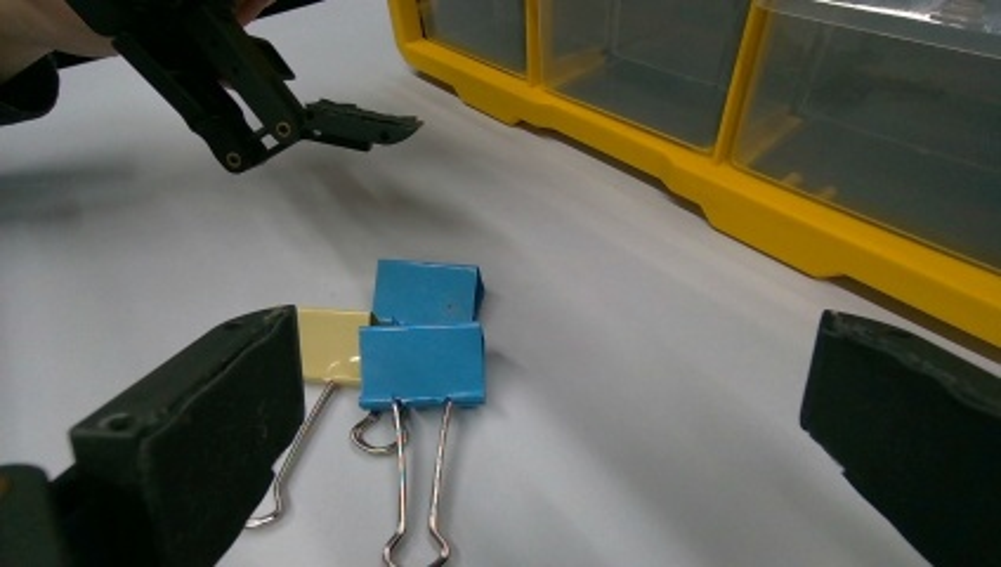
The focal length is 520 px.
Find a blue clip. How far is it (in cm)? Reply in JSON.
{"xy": [428, 294], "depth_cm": 19.9}
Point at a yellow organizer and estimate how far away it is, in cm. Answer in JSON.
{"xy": [803, 112], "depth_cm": 19.0}
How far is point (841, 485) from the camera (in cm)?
14.9
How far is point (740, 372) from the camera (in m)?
0.18
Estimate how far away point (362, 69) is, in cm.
40.1
